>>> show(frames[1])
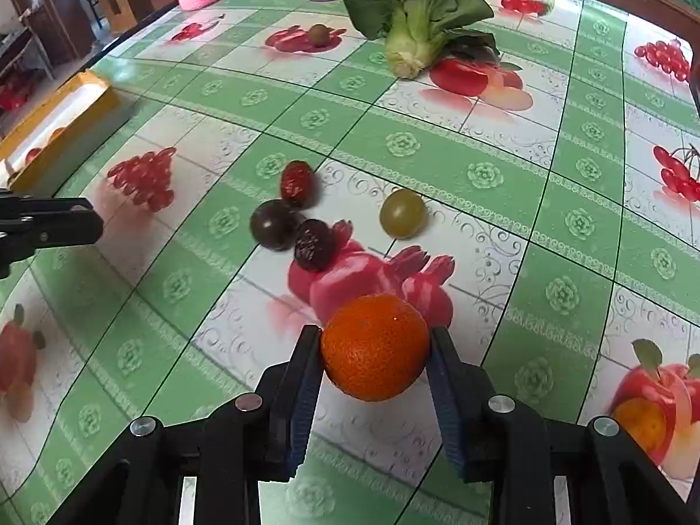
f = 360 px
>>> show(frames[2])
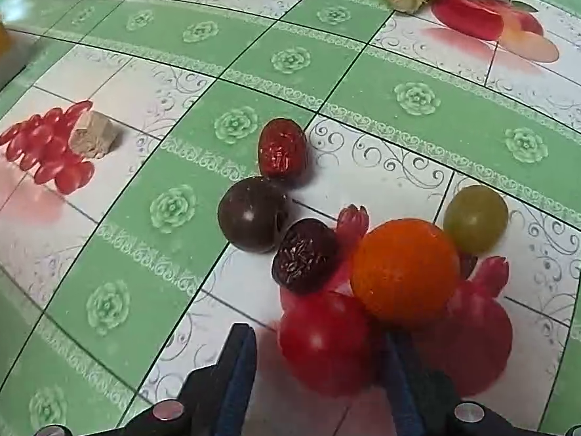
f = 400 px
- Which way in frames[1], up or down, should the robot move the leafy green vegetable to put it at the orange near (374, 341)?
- down
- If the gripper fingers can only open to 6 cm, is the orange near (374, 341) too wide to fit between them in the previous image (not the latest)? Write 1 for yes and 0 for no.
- 0
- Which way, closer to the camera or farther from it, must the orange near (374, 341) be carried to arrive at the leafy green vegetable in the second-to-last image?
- farther
